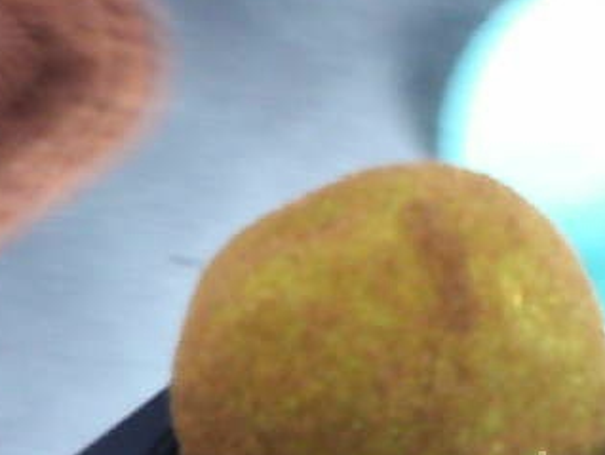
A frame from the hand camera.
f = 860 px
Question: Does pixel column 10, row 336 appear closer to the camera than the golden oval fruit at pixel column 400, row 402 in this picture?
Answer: no

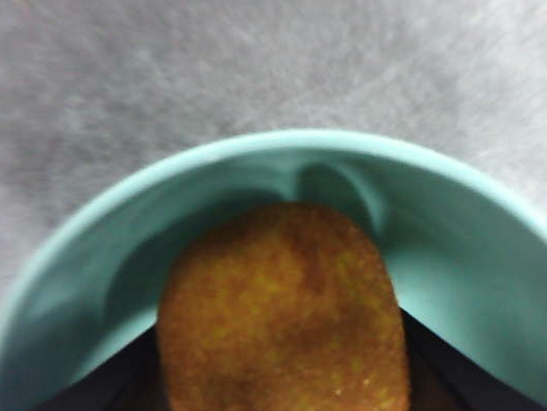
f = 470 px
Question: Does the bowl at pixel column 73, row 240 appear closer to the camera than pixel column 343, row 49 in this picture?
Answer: yes

